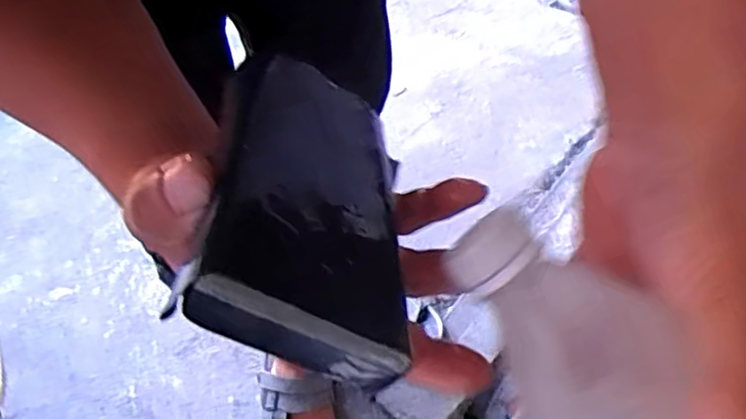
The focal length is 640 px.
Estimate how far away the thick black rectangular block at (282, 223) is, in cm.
22.7
